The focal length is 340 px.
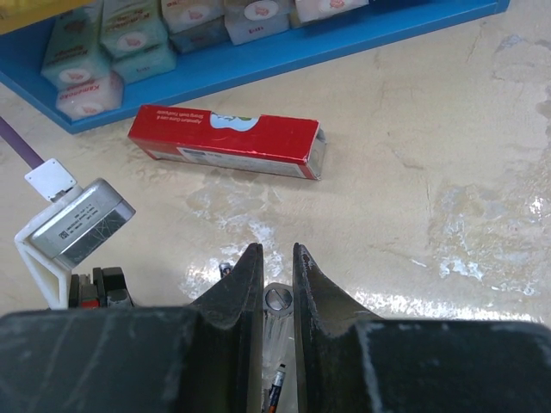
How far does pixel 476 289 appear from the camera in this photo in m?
0.242

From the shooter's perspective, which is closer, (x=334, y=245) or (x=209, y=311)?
(x=209, y=311)

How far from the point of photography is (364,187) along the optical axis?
29.5cm

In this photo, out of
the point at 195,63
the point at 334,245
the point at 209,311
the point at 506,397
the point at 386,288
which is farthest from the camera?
the point at 195,63

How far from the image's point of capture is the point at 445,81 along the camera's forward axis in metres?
0.318

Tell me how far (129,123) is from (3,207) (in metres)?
0.181

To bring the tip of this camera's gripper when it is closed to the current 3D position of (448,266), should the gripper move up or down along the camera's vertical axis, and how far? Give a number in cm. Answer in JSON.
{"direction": "down", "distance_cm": 2.3}

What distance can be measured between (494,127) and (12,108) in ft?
1.977

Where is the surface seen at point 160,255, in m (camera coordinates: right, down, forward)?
(-0.115, 0.042, 0.319)

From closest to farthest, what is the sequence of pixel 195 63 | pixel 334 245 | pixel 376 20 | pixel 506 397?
pixel 506 397, pixel 334 245, pixel 376 20, pixel 195 63

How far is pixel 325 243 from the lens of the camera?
284mm

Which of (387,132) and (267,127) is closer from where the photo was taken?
(267,127)

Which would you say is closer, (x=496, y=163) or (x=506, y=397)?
(x=506, y=397)

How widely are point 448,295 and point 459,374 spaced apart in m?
0.243

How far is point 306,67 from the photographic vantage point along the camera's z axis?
1.206ft

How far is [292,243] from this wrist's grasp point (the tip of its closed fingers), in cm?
14.3

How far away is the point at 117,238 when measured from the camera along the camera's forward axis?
13.37 inches

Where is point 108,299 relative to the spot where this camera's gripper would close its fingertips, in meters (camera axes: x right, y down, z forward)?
(-0.089, 0.028, 0.024)

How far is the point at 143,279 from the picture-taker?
1.028 feet

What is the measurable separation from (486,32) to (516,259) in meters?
0.229

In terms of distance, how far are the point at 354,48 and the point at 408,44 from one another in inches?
2.17

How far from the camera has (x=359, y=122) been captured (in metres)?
0.323

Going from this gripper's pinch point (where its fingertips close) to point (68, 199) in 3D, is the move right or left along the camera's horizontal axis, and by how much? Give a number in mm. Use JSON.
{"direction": "left", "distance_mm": 97}

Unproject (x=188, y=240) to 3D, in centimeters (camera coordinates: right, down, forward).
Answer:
(-8.9, 2.7, 31.8)

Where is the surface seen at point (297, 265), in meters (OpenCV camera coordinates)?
(0.005, 0.018, 0.116)

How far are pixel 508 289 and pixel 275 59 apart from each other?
30.5 centimetres

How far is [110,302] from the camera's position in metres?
0.171
